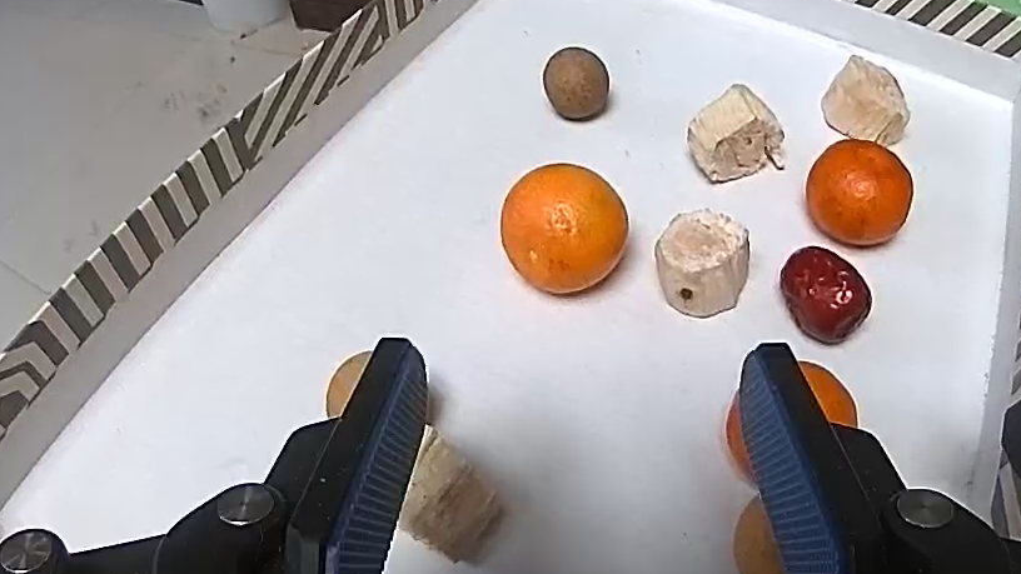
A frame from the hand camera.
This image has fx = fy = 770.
Suppose the brown round fruit seen at 752,560 moved straight down the image without any sideways drift. Would it end up in the right half of the frame?
Yes
If a depth map placed the brown round fruit seen at 752,560 at the distance where the beige chunk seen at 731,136 really is, would the mapped distance for the brown round fruit seen at 752,560 be too low or too high?
Too high
To touch the brown round fruit seen at 752,560, would the camera have to travel farther than the beige chunk is from it?
No
If you crop this photo a little at a time from the top edge, which of the brown round fruit seen at 752,560 or the beige chunk gets cut off first?
The beige chunk
